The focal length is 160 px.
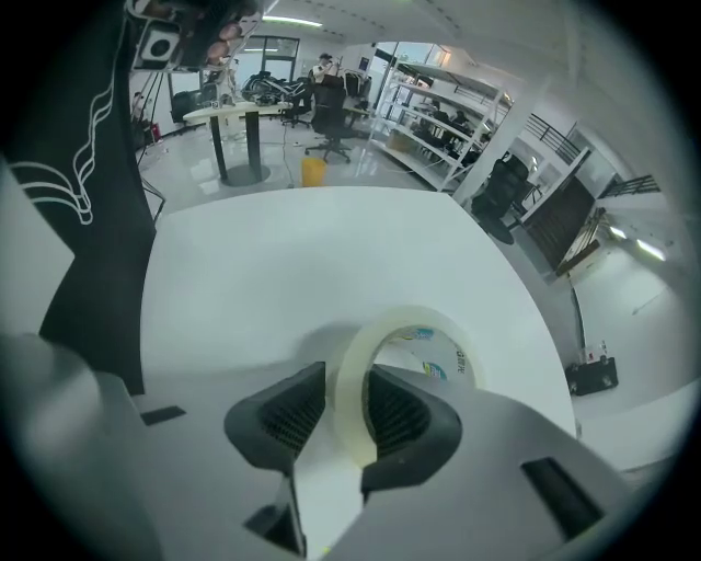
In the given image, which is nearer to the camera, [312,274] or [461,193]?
[312,274]

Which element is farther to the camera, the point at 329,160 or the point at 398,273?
the point at 329,160

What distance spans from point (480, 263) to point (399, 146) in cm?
341.4

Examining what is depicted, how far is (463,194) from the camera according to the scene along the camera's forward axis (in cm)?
216.0

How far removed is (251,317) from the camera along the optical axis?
0.123m

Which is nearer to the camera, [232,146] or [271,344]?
[271,344]

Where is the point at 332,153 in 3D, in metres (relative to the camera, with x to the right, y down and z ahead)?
(-0.247, -1.904, 2.087)

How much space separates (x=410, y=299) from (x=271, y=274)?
140mm

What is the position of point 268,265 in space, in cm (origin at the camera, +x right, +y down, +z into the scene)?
(-7.7, -1.6, 14.8)

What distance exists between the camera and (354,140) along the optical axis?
2598 mm

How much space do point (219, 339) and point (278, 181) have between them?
189.5 centimetres

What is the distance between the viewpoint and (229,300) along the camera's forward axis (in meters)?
0.124

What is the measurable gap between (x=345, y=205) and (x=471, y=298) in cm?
21.4

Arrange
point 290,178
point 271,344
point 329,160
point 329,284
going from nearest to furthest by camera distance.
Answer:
1. point 271,344
2. point 329,284
3. point 290,178
4. point 329,160

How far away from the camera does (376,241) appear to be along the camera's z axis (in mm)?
197

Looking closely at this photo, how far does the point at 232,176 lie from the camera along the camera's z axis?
4.568 ft

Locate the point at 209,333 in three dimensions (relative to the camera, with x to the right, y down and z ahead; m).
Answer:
(-0.113, 0.042, 0.107)

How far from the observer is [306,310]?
0.450 ft

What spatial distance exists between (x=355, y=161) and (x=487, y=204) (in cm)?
183.1

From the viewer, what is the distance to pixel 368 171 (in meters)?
2.025

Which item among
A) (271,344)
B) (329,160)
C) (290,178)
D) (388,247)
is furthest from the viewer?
(329,160)

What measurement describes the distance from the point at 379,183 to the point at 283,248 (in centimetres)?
219.2

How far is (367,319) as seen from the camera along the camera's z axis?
0.145 m
